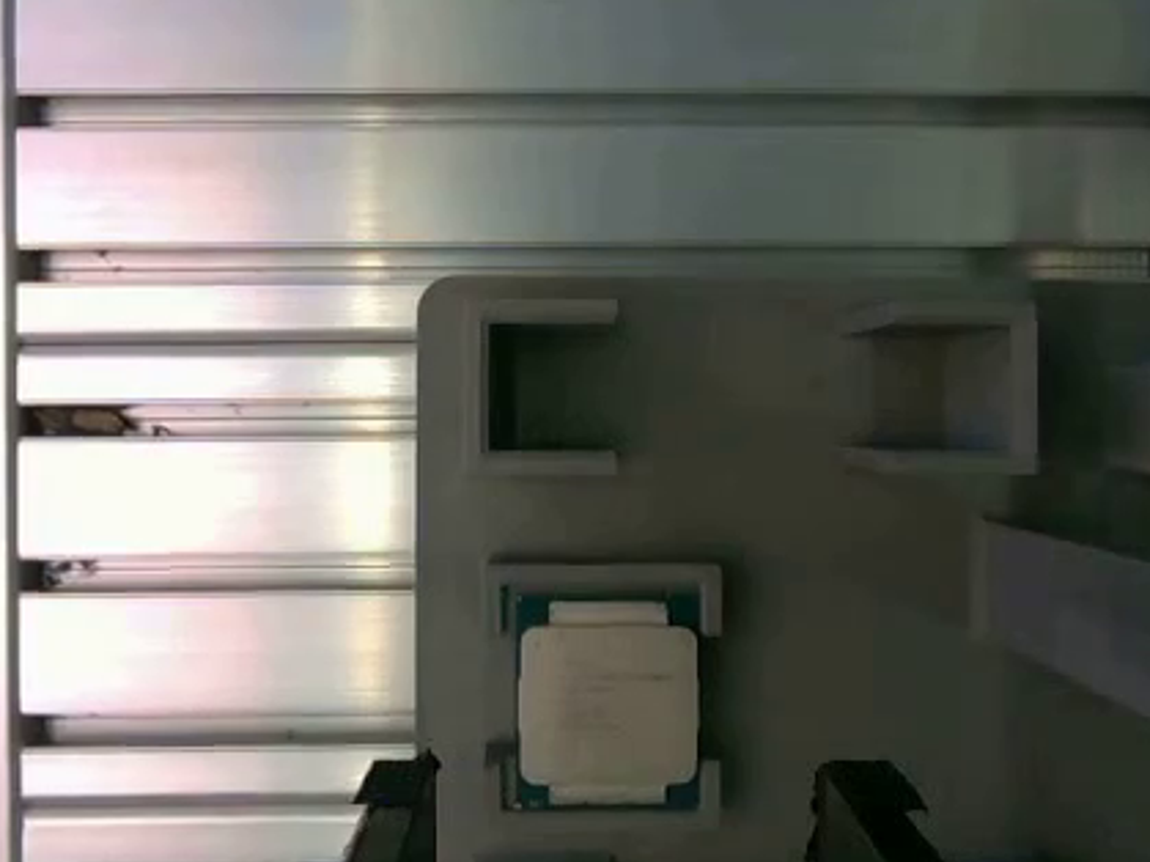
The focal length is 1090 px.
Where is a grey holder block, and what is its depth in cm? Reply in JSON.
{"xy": [945, 366], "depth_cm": 27.5}
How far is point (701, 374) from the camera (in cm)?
27.5
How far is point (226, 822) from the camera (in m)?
0.28
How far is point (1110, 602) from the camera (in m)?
0.21
